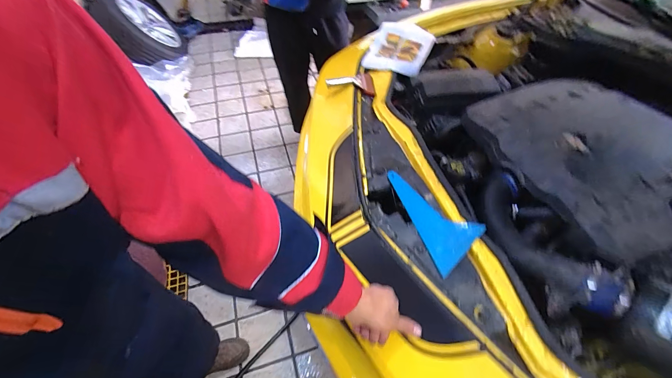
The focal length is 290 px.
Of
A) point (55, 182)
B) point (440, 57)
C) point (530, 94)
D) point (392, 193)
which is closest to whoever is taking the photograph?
point (55, 182)

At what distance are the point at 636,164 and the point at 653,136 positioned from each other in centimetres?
10.2

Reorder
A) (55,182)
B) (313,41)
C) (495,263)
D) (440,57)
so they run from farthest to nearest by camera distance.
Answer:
(313,41) > (440,57) > (495,263) > (55,182)

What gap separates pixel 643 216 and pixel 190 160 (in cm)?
87.9

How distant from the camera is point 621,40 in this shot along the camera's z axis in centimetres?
102.4

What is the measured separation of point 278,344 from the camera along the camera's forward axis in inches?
48.37

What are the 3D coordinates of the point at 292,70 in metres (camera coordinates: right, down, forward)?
(-0.253, -0.698, 1.705)

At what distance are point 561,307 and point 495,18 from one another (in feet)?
3.968

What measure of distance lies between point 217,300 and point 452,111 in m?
1.299

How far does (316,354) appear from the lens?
1.193 metres

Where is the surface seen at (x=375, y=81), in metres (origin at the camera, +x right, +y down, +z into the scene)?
(0.142, -0.390, 1.046)

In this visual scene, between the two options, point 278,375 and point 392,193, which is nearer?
point 392,193

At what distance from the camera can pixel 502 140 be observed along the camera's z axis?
0.828 m

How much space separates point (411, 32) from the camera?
3.753 ft

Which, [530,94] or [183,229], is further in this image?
[530,94]

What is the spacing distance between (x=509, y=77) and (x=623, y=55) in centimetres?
31.8

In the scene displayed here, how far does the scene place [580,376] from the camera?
0.497 meters

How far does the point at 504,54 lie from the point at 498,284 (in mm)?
933

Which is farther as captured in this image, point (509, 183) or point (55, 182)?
point (509, 183)

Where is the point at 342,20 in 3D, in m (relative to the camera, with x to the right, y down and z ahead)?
(0.036, -0.860, 1.482)

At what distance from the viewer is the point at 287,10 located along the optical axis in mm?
1324

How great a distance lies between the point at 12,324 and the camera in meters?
0.205

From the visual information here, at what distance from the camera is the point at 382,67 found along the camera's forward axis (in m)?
1.095
